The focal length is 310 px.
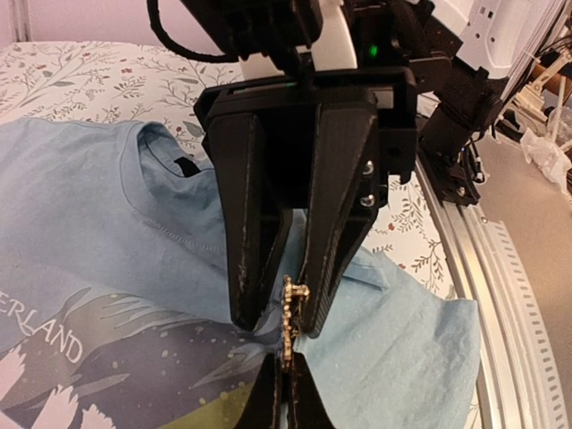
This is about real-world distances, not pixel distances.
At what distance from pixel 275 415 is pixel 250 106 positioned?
0.106 meters

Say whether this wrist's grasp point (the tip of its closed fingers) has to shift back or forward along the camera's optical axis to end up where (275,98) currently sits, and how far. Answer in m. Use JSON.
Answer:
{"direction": "forward", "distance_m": 0.022}

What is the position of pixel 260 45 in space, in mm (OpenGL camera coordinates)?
(-8, 56, -93)

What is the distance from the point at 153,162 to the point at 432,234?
27.2 centimetres

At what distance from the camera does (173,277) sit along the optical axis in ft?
0.618

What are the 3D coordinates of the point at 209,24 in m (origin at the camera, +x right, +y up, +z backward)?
(-0.023, 0.059, -0.083)

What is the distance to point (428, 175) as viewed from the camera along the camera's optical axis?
1.138 feet

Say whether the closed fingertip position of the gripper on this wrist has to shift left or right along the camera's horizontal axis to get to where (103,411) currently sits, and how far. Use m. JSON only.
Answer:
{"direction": "left", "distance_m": 0.094}

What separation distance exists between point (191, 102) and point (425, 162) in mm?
296

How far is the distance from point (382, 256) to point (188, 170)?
17.6 cm

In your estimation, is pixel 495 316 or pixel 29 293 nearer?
pixel 29 293

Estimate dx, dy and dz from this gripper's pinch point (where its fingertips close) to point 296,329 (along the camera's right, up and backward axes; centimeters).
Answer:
(0.4, 1.5, 0.5)

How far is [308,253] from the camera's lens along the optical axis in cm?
9.2

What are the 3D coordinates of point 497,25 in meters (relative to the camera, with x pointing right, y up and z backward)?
(0.218, 0.188, -0.217)

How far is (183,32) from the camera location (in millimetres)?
440

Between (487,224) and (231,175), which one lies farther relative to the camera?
(487,224)

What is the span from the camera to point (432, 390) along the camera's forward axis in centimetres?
17.2

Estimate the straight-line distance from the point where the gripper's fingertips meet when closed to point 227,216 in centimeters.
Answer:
5.4

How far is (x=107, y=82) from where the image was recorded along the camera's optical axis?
0.320m

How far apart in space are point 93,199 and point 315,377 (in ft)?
0.673

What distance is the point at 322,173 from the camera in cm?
9.8

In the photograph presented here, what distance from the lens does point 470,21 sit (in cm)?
24.0

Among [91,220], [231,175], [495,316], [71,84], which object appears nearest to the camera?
[231,175]

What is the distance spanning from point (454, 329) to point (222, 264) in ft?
0.604

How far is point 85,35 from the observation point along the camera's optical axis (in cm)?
42.7

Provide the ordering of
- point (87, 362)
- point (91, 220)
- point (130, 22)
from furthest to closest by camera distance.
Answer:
point (130, 22) → point (91, 220) → point (87, 362)

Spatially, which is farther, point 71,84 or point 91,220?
point 71,84
